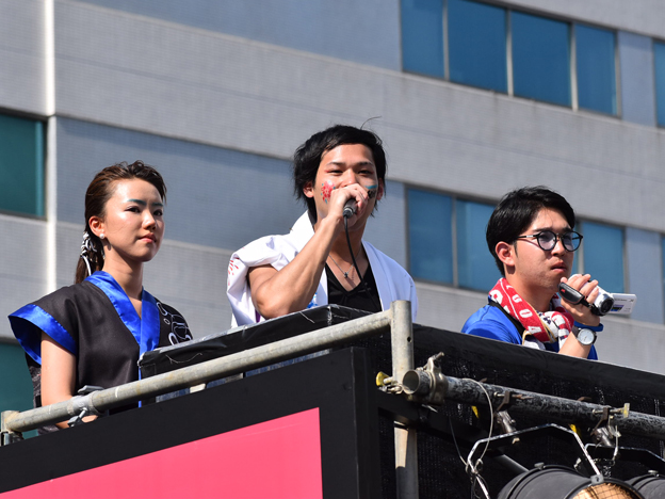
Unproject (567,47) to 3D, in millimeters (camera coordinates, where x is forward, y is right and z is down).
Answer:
(38472, 3224, -2771)

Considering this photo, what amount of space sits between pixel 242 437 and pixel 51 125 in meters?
22.5

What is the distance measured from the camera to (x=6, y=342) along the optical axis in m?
28.0

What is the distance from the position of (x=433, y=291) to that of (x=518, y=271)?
80.6 ft

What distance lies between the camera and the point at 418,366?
7.70 m

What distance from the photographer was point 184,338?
997 centimetres

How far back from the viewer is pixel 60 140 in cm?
2970

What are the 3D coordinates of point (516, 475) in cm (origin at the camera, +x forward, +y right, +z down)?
(764, 50, 61)

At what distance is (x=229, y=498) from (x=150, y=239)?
97.0 inches

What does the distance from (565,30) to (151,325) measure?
96.2 ft

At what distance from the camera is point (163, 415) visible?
25.6ft

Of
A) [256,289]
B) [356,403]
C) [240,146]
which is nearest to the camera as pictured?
[356,403]

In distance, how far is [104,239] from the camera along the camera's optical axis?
9.85m

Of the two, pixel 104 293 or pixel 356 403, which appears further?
pixel 104 293

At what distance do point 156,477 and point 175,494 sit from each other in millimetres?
111

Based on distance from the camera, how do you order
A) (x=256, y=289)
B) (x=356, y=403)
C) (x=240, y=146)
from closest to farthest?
(x=356, y=403) < (x=256, y=289) < (x=240, y=146)

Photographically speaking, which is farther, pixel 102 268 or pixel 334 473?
pixel 102 268

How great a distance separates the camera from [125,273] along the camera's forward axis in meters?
9.73

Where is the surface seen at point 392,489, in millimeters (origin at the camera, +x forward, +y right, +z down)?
(7246, 156, 621)

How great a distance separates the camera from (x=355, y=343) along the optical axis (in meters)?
7.55

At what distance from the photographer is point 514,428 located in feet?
25.2

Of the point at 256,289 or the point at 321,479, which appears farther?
the point at 256,289

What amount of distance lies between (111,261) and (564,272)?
1589mm
